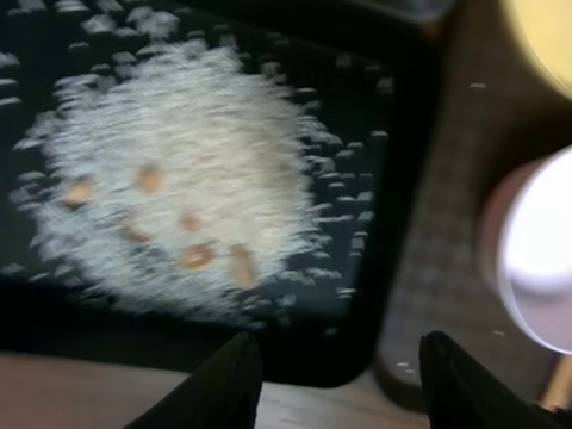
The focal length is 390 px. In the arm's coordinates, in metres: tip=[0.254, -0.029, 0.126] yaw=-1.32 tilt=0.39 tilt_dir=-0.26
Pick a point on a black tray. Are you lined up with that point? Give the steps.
Black tray: at (18, 316)
Where the gripper would land: (290, 247)
Offset right in the picture ≈ -0.138 m
Offset up in the picture ≈ -0.032 m
Picture right, in the arm's axes = (cos(yaw), sin(yaw)) = (cos(-1.32), sin(-1.32)) = (0.248, -0.969)
Picture up, in the arm's axes = (-sin(yaw), cos(yaw)) = (0.969, 0.248)
Move = offset right * picture right + offset up * picture up = -0.138 * (0.248, -0.969) + (-0.032) * (0.969, 0.248) = (-0.065, 0.126) m
Target = tip + move = (0.254, -0.029) + (-0.065, 0.126) = (0.189, 0.097) m
Distance to move = sqrt((-0.065)^2 + 0.126^2) = 0.142 m
Lined up (within 0.02 m)? 0.142 >= 0.02, so no
